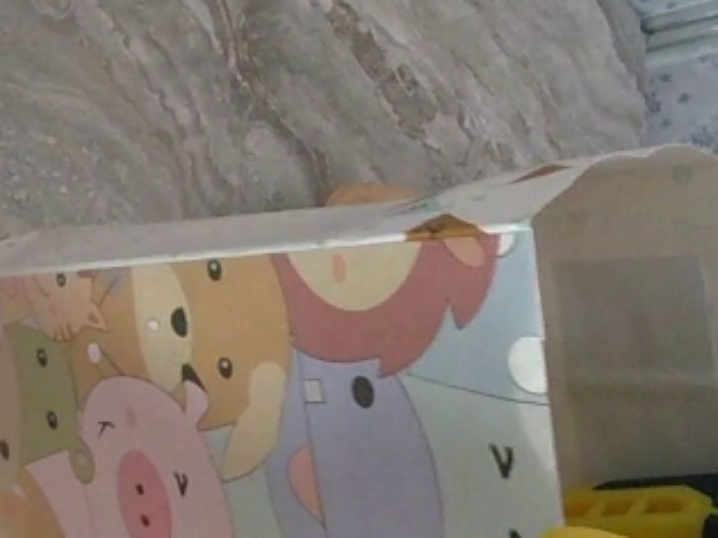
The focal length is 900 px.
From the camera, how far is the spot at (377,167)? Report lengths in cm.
It's about 57.7 cm away.
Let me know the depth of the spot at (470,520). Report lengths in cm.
13.9 cm from the camera.
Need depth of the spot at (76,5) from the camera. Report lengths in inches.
It's 15.7 in away.
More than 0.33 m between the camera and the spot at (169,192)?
Yep
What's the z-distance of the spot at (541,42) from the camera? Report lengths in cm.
I'd say 77.2 cm.
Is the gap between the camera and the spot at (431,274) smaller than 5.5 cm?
Nope
